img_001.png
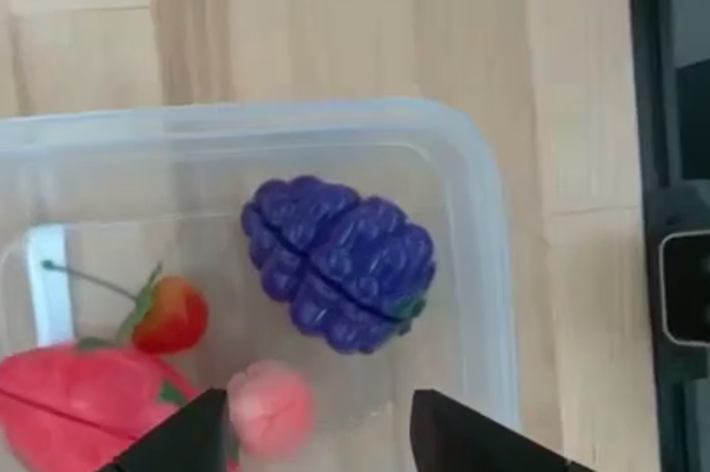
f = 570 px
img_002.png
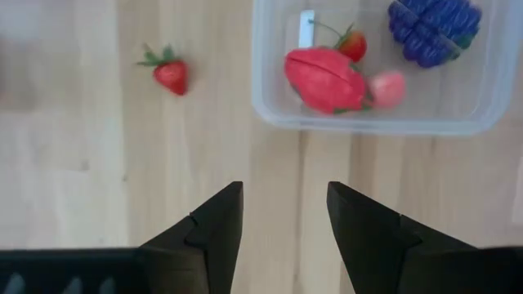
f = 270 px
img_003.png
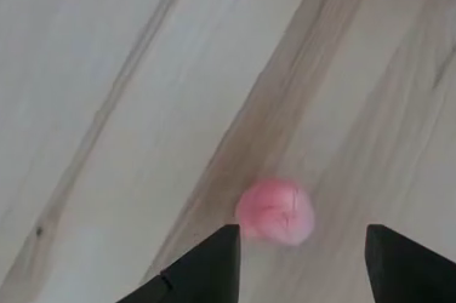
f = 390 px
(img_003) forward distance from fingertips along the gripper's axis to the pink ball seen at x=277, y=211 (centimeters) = 4.2
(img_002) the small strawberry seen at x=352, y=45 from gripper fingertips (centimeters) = 15.5
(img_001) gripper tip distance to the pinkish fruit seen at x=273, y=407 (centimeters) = 6.4
